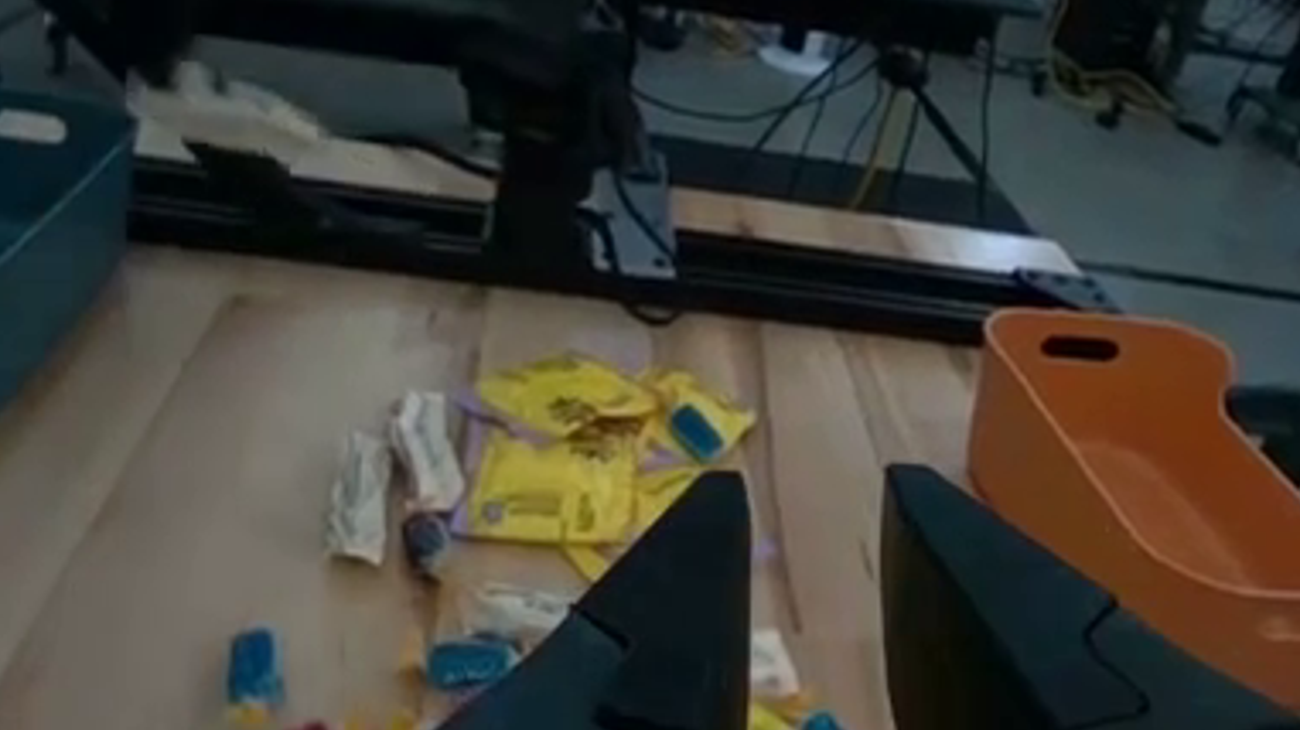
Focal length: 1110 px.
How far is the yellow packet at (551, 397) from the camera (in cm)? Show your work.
Real size ≈ 7.3 cm
Opposite edges: (493, 411), (633, 379)
Size in pixels = √((633 - 493)² + (411 - 379)²) = 144 px
Depth = focal length × real size / size in pixels = 1110 × 7.3 / 144 = 56.3 cm
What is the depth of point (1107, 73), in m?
4.645
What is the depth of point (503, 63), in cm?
57.3
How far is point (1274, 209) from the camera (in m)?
3.741
